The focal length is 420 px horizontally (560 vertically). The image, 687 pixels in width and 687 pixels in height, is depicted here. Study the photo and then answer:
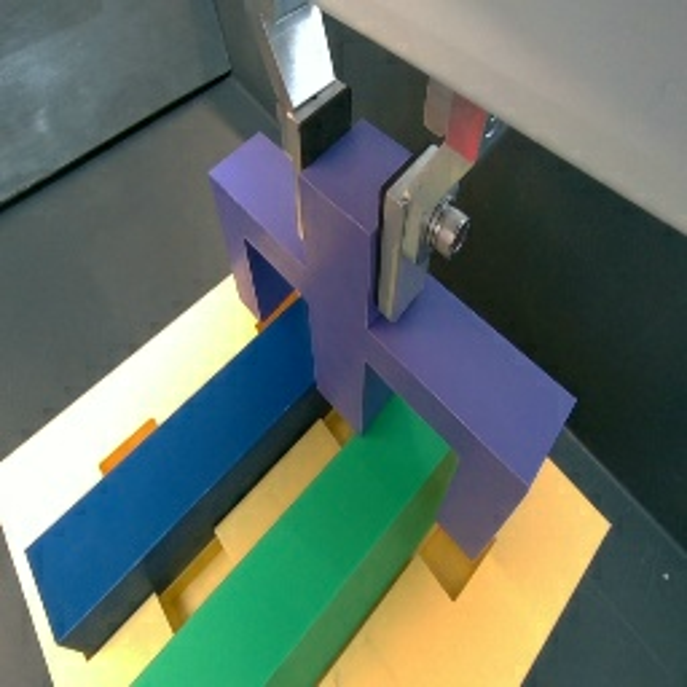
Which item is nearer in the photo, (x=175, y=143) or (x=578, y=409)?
(x=578, y=409)

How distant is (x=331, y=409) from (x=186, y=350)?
0.091 m

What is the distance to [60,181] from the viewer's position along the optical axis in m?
0.390

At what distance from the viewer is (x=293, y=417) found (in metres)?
0.215

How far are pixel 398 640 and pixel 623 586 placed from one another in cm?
15.6

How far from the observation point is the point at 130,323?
1.058ft

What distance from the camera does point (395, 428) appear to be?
19.3cm

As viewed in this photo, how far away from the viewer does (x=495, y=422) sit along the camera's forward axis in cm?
13.1

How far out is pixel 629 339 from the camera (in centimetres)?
24.2

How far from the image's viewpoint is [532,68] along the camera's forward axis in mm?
66

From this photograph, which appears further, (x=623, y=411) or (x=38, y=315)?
(x=38, y=315)

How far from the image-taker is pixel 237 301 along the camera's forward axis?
0.869ft

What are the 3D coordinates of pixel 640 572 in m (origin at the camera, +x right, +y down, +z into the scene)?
(0.183, 0.104, 0.250)

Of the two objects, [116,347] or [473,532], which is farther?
[116,347]

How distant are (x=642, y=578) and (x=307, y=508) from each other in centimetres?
21.6

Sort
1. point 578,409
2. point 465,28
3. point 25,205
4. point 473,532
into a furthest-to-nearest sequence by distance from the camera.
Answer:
point 25,205, point 578,409, point 473,532, point 465,28

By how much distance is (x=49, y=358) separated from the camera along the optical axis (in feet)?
1.015

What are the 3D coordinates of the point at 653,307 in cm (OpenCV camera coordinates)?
(17.4, -1.5, 22.7)

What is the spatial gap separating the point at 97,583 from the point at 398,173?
169mm

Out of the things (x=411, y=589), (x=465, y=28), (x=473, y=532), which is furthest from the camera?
(x=411, y=589)

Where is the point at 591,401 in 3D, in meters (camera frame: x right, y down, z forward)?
(0.167, 0.029, 0.271)

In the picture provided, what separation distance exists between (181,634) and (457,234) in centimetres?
14.6
